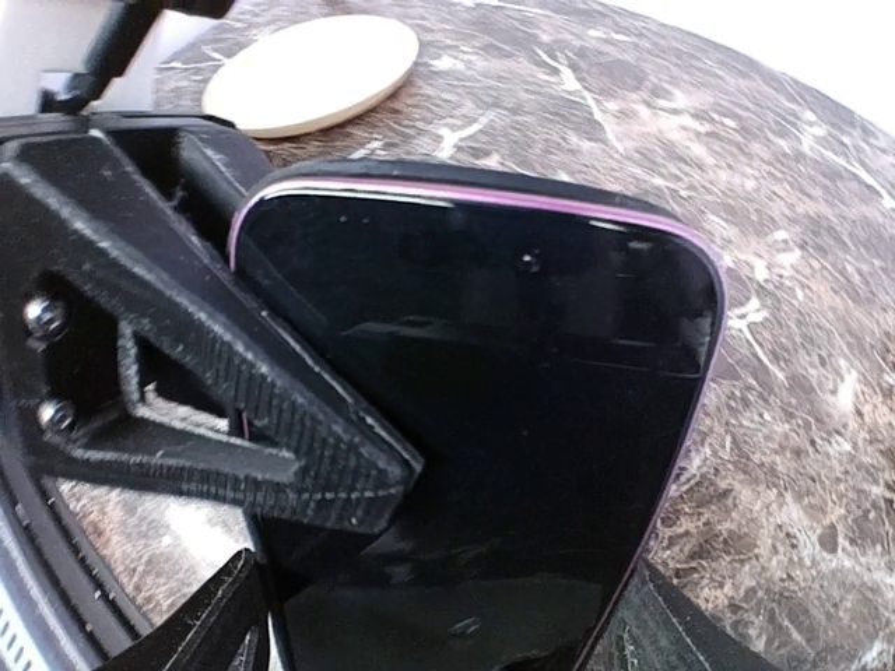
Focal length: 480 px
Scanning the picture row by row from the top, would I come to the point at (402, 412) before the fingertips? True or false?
True.
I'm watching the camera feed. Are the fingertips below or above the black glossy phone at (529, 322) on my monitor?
The fingertips appear below the black glossy phone at (529, 322) in the picture.
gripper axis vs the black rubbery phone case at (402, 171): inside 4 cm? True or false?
false
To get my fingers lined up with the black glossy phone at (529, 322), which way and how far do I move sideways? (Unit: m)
0.012 m right, roughly.
